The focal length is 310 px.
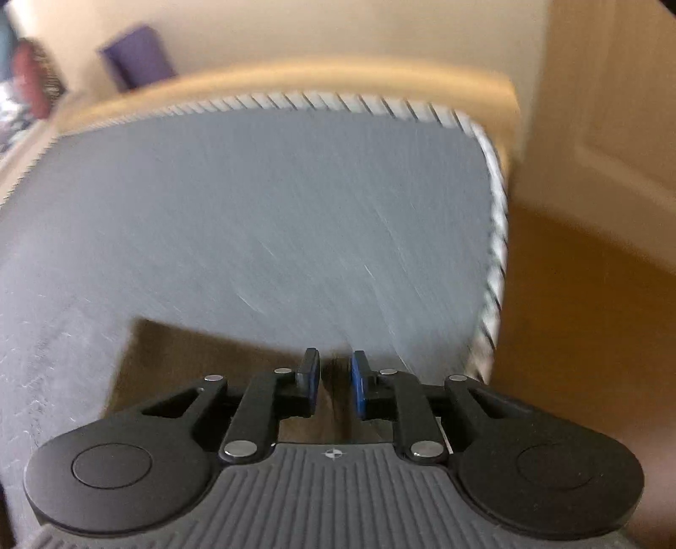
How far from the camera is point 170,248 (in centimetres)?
26.4

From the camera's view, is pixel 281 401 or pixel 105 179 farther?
pixel 105 179

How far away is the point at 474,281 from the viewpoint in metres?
0.187

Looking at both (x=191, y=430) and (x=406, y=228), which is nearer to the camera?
(x=191, y=430)

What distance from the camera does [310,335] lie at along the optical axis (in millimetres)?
188

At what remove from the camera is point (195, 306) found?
0.733 ft

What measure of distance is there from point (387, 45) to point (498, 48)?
268 millimetres

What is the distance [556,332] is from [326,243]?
1.974 ft

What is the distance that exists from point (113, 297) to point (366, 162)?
0.269m

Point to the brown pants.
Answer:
[190, 350]

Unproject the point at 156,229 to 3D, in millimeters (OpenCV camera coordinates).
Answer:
(-182, -55, 285)

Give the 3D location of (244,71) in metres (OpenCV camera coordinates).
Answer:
(-0.137, -0.325, 0.392)

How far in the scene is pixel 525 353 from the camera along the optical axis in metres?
0.549

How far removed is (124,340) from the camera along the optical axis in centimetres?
21.9

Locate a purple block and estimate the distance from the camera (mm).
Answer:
(135, 55), 694 mm

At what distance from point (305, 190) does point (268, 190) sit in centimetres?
3.7

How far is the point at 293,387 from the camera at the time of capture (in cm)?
9.3

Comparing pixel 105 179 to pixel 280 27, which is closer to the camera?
pixel 105 179

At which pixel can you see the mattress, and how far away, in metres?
(275, 210), 0.255 metres

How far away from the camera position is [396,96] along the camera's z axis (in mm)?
328
